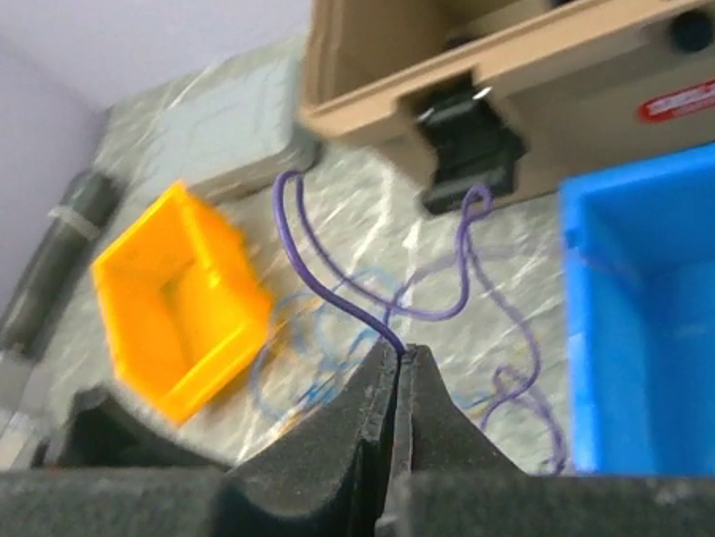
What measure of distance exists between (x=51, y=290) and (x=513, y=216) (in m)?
0.550

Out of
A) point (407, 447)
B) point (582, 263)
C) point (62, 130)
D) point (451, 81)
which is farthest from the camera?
point (62, 130)

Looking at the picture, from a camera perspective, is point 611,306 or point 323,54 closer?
point 611,306

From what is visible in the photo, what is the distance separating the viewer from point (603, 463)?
0.303 m

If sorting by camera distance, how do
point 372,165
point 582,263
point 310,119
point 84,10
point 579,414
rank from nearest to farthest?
point 579,414 < point 582,263 < point 310,119 < point 372,165 < point 84,10

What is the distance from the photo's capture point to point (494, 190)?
353 millimetres

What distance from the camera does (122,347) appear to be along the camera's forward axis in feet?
1.966

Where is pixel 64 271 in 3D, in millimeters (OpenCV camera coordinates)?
(-331, 4, 815)

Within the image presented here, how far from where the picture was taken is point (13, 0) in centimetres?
82.3

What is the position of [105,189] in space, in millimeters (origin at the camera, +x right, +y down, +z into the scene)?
(-289, -91, 825)

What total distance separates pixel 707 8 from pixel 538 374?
0.799ft

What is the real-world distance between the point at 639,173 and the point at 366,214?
294mm

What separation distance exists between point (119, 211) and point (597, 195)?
631 mm

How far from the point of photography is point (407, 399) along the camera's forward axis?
0.105m

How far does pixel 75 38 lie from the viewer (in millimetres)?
866

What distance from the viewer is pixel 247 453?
1.883ft

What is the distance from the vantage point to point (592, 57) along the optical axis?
0.331m

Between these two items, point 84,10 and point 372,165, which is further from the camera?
point 84,10

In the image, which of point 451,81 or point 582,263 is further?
point 451,81

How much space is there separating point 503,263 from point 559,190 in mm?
67

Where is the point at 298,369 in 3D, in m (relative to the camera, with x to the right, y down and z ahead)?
(-0.048, 0.084, 0.579)

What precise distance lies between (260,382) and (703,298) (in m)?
0.362

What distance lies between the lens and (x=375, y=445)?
0.088 meters
